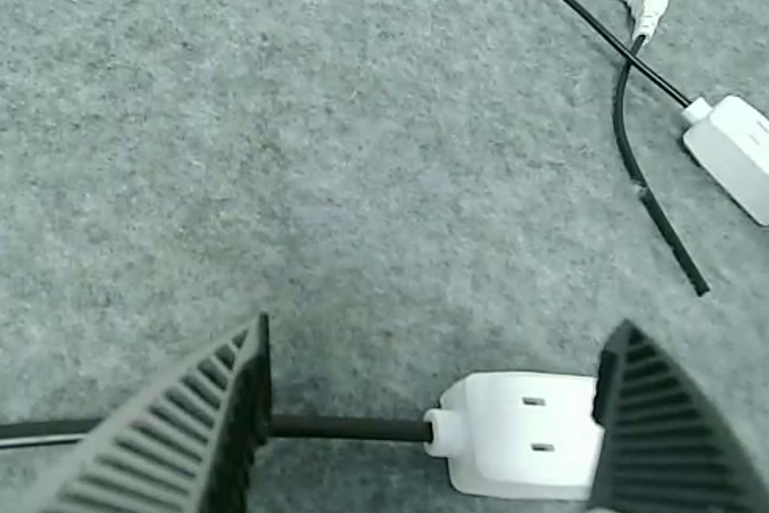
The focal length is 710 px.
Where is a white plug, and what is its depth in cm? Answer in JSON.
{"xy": [517, 434], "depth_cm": 18.1}
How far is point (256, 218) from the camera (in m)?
0.21
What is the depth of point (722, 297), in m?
0.26
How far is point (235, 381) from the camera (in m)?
0.10
